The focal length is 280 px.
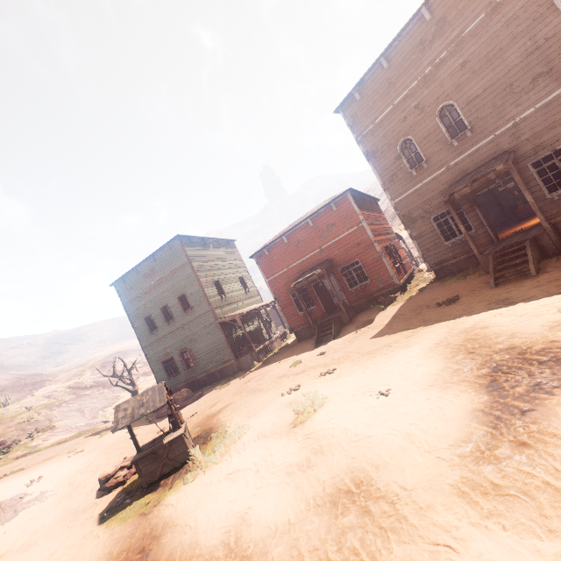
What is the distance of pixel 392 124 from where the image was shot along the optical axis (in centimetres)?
1391

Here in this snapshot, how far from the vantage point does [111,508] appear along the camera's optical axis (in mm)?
7566

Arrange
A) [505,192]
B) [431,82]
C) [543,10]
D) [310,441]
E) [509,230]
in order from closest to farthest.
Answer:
[310,441]
[543,10]
[431,82]
[509,230]
[505,192]

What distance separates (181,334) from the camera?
71.6ft

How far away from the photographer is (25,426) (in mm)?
29906

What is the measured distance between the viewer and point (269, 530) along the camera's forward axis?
4016 mm

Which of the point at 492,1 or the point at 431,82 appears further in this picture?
the point at 431,82

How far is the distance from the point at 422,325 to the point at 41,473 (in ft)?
59.5

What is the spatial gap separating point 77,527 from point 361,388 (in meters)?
8.44

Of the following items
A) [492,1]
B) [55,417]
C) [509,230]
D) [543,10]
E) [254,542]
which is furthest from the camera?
[55,417]

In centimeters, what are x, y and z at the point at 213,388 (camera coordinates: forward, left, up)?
(1884, 450, -727)

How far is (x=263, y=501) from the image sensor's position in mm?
4711

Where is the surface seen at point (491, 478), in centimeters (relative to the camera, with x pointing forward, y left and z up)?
(302, -227, -213)

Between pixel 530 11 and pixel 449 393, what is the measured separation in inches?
526

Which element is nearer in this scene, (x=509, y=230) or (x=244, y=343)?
(x=509, y=230)

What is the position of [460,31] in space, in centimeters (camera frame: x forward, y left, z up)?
(1105, -710, 983)

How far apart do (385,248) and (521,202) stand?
7864 millimetres

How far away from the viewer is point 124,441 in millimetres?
14734

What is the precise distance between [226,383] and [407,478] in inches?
646

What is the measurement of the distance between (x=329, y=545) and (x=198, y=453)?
532 cm

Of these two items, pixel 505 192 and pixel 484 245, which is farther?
pixel 505 192

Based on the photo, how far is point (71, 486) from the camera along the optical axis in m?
11.3

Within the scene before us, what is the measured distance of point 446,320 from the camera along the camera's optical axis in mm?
8922
